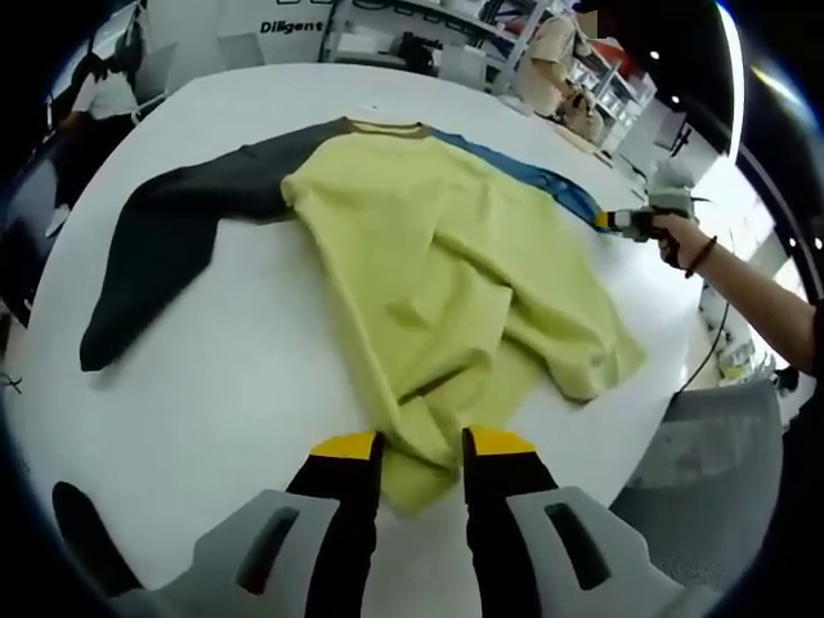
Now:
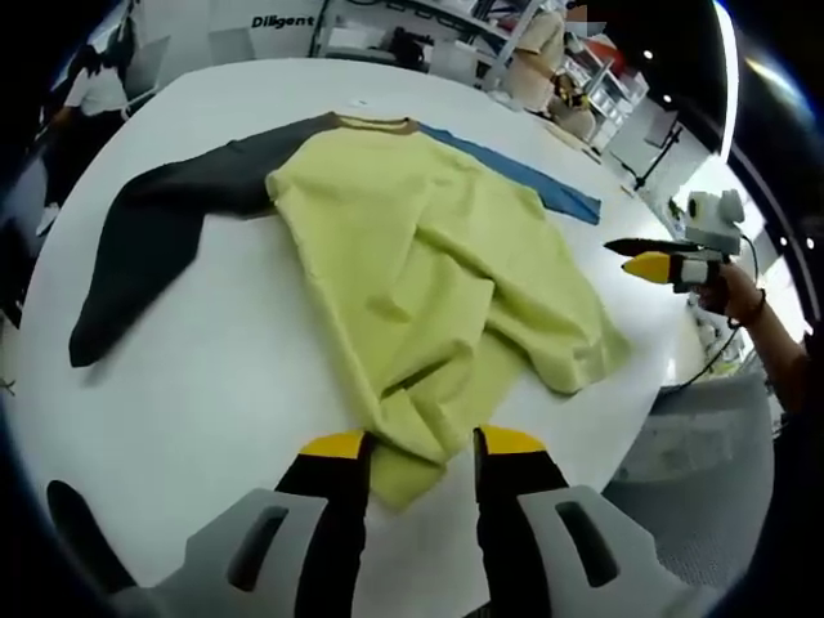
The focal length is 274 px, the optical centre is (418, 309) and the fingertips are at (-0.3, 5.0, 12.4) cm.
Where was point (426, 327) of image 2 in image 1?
[445, 334]
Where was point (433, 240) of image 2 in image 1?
[450, 246]
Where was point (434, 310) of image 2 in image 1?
[452, 317]
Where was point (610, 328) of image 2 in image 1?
[625, 334]
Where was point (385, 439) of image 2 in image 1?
[401, 445]
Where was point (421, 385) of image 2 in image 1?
[438, 392]
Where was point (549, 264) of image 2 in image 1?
[564, 270]
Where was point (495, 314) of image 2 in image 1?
[513, 322]
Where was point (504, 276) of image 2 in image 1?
[522, 283]
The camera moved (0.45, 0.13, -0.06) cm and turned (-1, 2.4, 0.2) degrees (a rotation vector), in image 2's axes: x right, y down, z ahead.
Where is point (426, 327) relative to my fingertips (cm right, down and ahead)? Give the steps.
Match in image 1: (445, 334)
Lens distortion: small
Without the rotation = (445, 334) rotated by (1, -2.4, -0.2) degrees = (433, 329)
Disparity in x = 433 - 426 = 7 px, too small to triangulate
Depth by eye: about 15.6 cm
Right of the camera = (x - centre x) * depth / focal length = (426 - 418) * 15.6 / 274 = 0.5 cm
Down from the camera = (y - centre y) * depth / focal length = (327 - 309) * 15.6 / 274 = 1.0 cm
From the fingertips = (right, down, depth) - fingertips = (0.5, 1.0, 15.6) - (-0.3, 5.0, 12.4) = (0.8, -4.0, 3.2) cm
Would closing now pinch that exact spot? no
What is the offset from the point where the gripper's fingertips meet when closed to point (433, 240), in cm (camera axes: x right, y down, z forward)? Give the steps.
Match in image 1: (450, 246)
Lens distortion: small
Without the rotation = (450, 246) rotated by (1, -2.4, -0.2) degrees = (438, 241)
Disparity in x = 438 - 433 = 5 px, too small to triangulate
Depth by eye: about 20.5 cm
Right of the camera: about 1.2 cm
Down from the camera: about -5.3 cm
From the fingertips = (right, down, depth) - fingertips = (1.2, -5.3, 20.5) - (-0.3, 5.0, 12.4) = (1.5, -10.3, 8.1) cm
Would closing now pinch that exact spot? no
